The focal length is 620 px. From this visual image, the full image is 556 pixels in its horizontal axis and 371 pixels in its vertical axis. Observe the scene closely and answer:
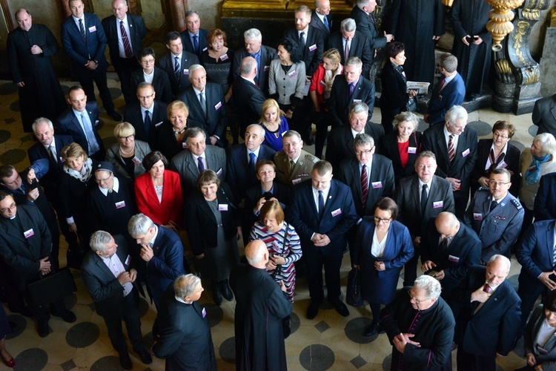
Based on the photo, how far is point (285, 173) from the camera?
19.4ft

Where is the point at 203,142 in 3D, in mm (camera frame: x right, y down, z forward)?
(-700, -400, 5855)

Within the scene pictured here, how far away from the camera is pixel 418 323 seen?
4.44m

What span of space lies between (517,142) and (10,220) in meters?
6.15

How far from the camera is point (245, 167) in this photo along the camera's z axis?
6.00 m

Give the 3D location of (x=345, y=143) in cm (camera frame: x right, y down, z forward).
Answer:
(66, -41, 611)

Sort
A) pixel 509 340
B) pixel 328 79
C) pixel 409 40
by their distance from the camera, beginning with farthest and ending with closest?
pixel 409 40
pixel 328 79
pixel 509 340

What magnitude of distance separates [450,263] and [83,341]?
3.46 metres

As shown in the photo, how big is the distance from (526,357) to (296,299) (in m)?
2.27

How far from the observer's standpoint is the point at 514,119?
8672mm

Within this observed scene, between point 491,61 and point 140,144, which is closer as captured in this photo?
point 140,144

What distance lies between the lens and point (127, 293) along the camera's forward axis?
522 centimetres

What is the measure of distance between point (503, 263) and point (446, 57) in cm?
285

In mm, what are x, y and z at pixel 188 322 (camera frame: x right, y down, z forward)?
(-646, 989, 4508)

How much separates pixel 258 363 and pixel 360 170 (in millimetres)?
1942

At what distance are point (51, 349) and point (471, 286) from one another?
12.6 feet

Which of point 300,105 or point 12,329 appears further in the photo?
point 300,105

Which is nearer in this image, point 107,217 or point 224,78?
point 107,217

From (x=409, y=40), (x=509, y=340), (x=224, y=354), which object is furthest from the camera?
(x=409, y=40)

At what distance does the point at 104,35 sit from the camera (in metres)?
8.34

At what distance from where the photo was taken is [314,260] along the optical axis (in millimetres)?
5730

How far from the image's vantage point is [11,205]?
17.4 feet

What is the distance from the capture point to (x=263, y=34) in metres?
8.87
